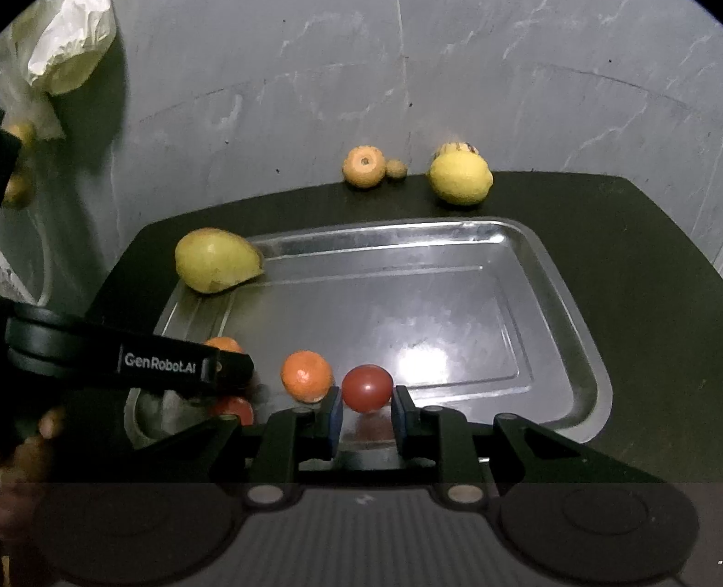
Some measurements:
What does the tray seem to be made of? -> The tray seems to be made of shiny metal, perhaps stainless steel.
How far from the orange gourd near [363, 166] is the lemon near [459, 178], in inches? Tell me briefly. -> About 4.1 inches apart.
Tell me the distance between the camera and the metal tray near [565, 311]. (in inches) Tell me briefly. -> That's 7.4 inches.
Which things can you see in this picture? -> I can see a black gripper, a rectangular tray, a dark table, several round red, orange and yellow fruit-like objects, a grey wall, a pale crumpled bag and part of a hand.
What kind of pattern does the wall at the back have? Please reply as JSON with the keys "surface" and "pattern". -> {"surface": "grey wall", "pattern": "marble-like veins in lighter and darker lines"}
